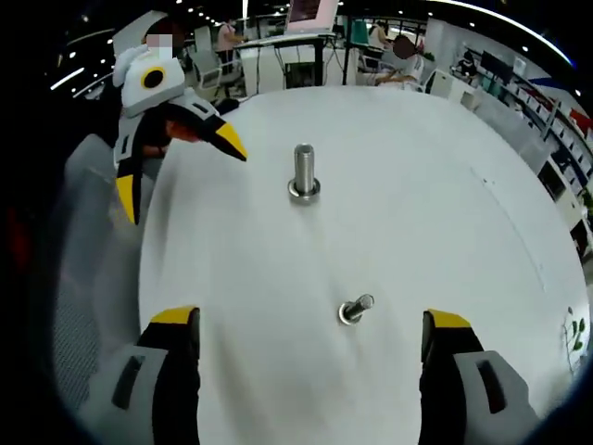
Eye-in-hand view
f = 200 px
Q1. When you look at this picture and think about how far things are from the camera, which would you say is nearer, the point at (279, 271) or the point at (174, 226)?
A1. The point at (279, 271)

Q2. How far does the point at (157, 303) lie from the point of view of this shot?
A2. 160 mm

Q3. Find the distance between the point at (384, 81) and the camera.
A3. 1540 mm

